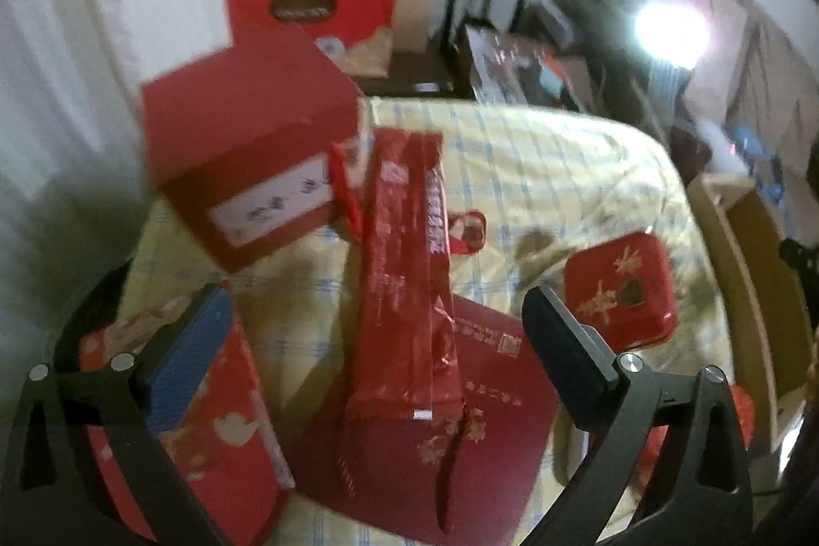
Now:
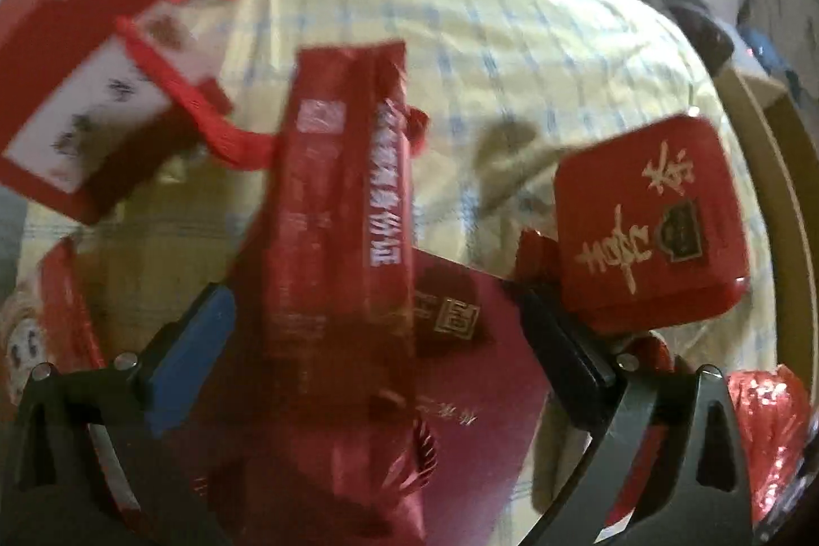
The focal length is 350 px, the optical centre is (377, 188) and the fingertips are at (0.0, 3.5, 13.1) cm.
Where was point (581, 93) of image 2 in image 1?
[583, 211]
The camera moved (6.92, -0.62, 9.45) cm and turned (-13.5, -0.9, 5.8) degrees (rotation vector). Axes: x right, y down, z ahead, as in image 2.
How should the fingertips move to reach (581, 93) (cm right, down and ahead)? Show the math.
Match in image 1: (583, 211)
Lens distortion: too large to triangulate
Depth by eye ≈ 19.2 cm
Right of the camera ≈ 13.2 cm
Down from the camera ≈ -6.1 cm
From the fingertips = (right, down, depth) - fingertips = (13.2, -6.1, 19.2) - (0.0, 3.5, 13.1) = (13.2, -9.6, 6.1) cm
Between the fingers? no
